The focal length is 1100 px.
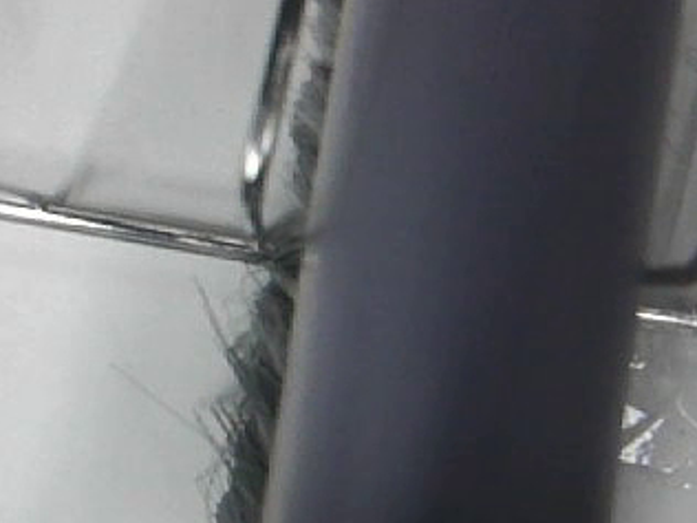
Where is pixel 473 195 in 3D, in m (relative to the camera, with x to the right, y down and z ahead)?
(0.011, -0.006, 0.098)

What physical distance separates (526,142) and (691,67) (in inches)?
4.08

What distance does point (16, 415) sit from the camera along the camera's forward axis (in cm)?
19.2

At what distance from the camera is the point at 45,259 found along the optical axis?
0.19 metres

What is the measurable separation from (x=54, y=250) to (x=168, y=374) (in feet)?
0.10

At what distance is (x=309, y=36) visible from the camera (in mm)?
190

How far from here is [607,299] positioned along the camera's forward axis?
10.2 cm

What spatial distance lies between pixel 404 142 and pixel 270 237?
9.3 centimetres

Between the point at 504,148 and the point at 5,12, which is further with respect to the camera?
the point at 5,12

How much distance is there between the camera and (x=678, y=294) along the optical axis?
19.4 cm

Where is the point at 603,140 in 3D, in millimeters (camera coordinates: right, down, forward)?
(23, -11, 101)

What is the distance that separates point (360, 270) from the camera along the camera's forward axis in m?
0.10

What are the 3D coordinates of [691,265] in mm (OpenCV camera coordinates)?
(59, 1, 194)

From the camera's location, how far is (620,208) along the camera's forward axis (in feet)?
0.34

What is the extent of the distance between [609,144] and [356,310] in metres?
0.03

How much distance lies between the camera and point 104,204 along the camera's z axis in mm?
190

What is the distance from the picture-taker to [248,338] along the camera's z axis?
19.3 cm

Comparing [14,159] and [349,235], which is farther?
[14,159]

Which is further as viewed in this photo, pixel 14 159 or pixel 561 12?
pixel 14 159

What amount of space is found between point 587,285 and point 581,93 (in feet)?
0.06

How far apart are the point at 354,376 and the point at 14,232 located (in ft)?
0.36
